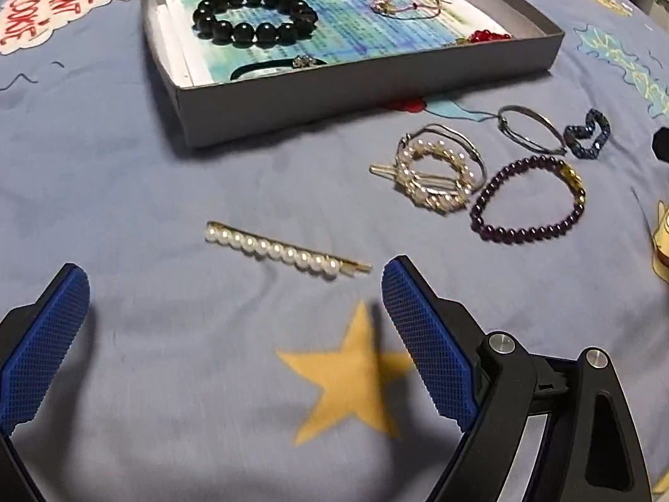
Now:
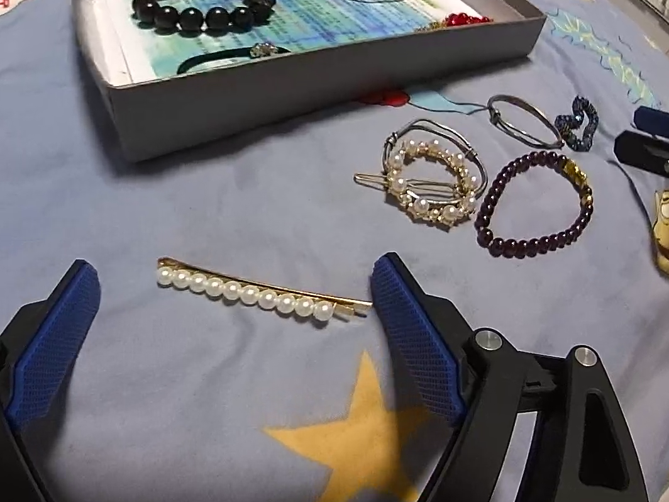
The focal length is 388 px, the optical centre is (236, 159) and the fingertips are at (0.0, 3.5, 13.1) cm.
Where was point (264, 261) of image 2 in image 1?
[289, 225]
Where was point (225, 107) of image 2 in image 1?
[268, 108]
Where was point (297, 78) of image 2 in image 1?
[331, 86]
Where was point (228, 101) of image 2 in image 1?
[271, 103]
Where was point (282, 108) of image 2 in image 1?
[316, 110]
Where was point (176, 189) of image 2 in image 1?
[224, 170]
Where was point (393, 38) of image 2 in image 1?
[418, 53]
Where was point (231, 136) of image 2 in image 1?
[272, 132]
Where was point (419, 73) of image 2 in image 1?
[439, 84]
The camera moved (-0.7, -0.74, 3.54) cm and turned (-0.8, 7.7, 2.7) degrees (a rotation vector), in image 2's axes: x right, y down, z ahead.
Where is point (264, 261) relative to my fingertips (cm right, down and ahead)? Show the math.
In image 1: (289, 225)
Lens distortion: small
Without the rotation = (289, 225) rotated by (0.8, -7.7, -2.7) degrees = (239, 218)
Disparity in y = 218 − 261 = -43 px
Pixels from centre = 218 − 159 = 59 px
Depth = (focal length × move down − pixels from centre × move ahead) / disparity = (388 × (-0.74) − 59 × 3.54) / (-43) = (-287.12 − 208.86) / (-43) = -495.98 / (-43) = 11.5 cm
Right of the camera = (x − centre x) × depth / focal length = (264 − 236) × 11.5 / 388 = 0.8 cm
Down from the camera = (y − centre y) × depth / focal length = (261 − 159) × 11.5 / 388 = 3.0 cm
From the fingertips = (right, down, depth) − fingertips = (0.8, 3.0, 11.5) − (0.0, 3.5, 13.1) = (0.8, -0.5, -1.6) cm
Would the fingertips close on that exact spot? yes
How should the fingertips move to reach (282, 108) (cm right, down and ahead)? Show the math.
In image 1: (316, 110)
Lens distortion: small
Without the rotation = (316, 110) rotated by (0.8, -7.7, -2.7) degrees = (260, 103)
Disparity in x = 260 − 282 = -22 px
Pixels from centre = 260 − 236 = 24 px
Depth = (focal length × move right − pixels from centre × move ahead) / disparity = (388 × (-0.7) − 24 × 3.54) / (-22) = (-271.6 − 84.96) / (-22) = -356.56 / (-22) = 16.2 cm
Right of the camera = (x − centre x) × depth / focal length = (282 − 236) × 16.2 / 388 = 1.9 cm
Down from the camera = (y − centre y) × depth / focal length = (108 − 159) × 16.2 / 388 = -2.1 cm
From the fingertips = (right, down, depth) − fingertips = (1.9, -2.1, 16.2) − (0.0, 3.5, 13.1) = (1.9, -5.6, 3.1) cm
Would the fingertips close on that exact spot? no
